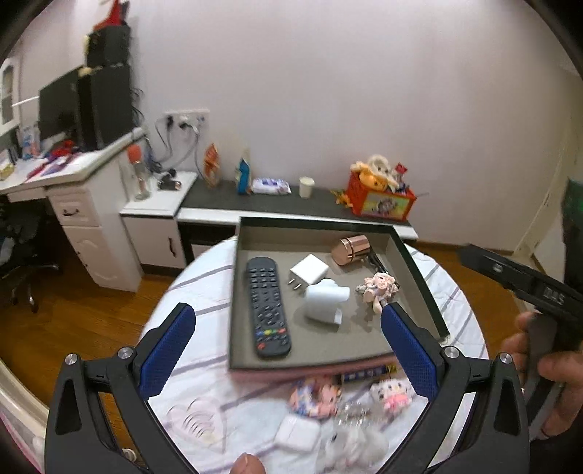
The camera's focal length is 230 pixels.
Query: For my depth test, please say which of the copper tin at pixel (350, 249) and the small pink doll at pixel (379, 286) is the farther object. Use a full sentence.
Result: Looking at the copper tin at pixel (350, 249) and the small pink doll at pixel (379, 286), the one further back is the copper tin.
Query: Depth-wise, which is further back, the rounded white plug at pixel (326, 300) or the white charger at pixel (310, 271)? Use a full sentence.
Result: In this photo, of the rounded white plug at pixel (326, 300) and the white charger at pixel (310, 271), the more distant one is the white charger.
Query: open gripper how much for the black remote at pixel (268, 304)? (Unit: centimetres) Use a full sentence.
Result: To grasp the black remote at pixel (268, 304), the gripper must open about 4.4 cm.
